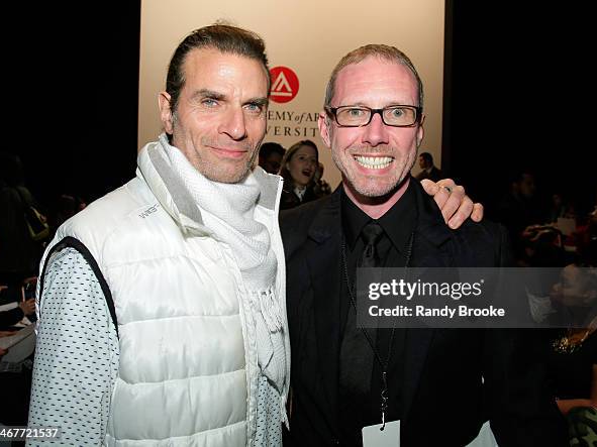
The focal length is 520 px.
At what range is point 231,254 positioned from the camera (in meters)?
1.60

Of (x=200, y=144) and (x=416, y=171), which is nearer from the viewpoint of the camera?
(x=200, y=144)

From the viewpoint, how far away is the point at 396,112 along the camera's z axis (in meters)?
1.77

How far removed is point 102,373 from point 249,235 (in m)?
0.59

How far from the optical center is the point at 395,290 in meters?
1.71

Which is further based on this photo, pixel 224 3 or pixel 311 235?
pixel 224 3

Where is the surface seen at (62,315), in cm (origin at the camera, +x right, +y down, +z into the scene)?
(-61, 24, 136)

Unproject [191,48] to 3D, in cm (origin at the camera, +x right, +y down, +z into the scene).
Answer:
(-34, -56, 169)

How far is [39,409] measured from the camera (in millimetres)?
1357

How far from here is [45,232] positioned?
4937 mm

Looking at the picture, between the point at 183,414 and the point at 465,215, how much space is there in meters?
1.10

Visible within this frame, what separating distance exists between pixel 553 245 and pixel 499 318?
2678 mm

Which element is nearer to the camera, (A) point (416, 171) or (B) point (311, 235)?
(B) point (311, 235)

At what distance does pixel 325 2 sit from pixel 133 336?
17.9 feet

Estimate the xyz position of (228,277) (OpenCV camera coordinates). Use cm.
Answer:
(-21, 16, 155)

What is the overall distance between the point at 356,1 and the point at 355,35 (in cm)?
40

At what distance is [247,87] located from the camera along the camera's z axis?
168 centimetres

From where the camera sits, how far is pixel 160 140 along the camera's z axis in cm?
169

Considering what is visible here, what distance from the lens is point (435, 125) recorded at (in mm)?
6410

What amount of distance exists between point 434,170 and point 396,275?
4.78 m

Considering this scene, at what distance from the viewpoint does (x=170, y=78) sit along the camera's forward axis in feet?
5.75

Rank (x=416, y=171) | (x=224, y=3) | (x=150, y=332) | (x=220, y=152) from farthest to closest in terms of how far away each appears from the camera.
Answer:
(x=416, y=171) → (x=224, y=3) → (x=220, y=152) → (x=150, y=332)

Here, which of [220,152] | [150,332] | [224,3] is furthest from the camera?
[224,3]
